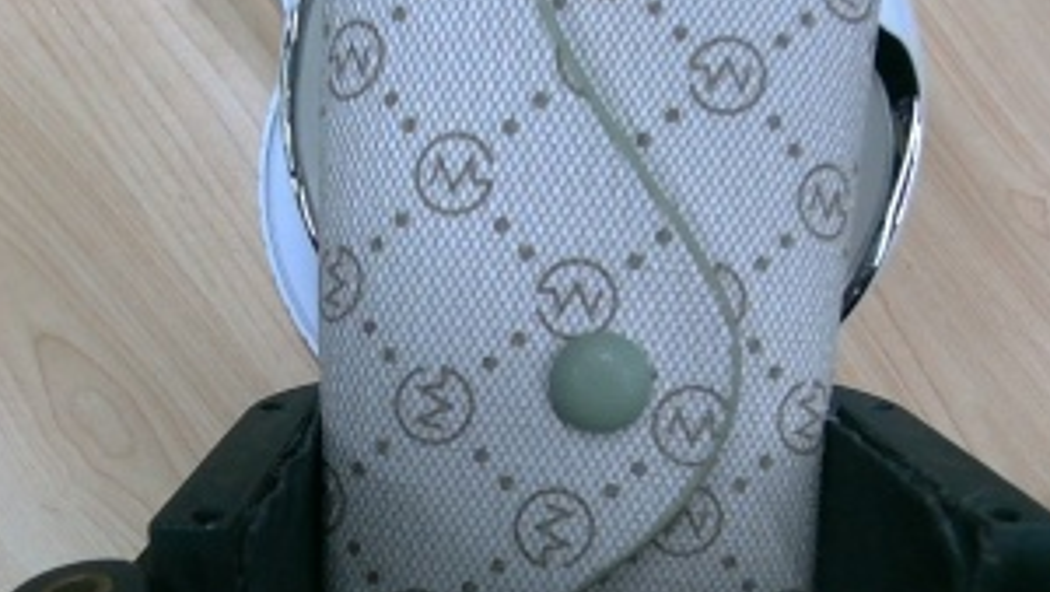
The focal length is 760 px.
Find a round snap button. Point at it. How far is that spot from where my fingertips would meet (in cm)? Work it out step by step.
Where the fingertips would meet: pixel (562, 429), depth ≈ 11.2 cm
Round snap button: pixel (600, 383), depth ≈ 7.7 cm
Forward = object depth - fingertip depth = 7.7 - 11.2 = -3.5 cm
Right of the fingertips ≈ 0.1 cm
Down from the fingertips ≈ -0.7 cm
Distance = √(forward² + right² + down²) = √((-3.5)² + 0.1² + (-0.7)²) = 3.6 cm
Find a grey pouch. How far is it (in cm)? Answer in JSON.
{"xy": [586, 317], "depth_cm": 7.8}
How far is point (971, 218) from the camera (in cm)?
25.3
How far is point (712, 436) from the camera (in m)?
0.079
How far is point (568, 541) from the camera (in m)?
0.081
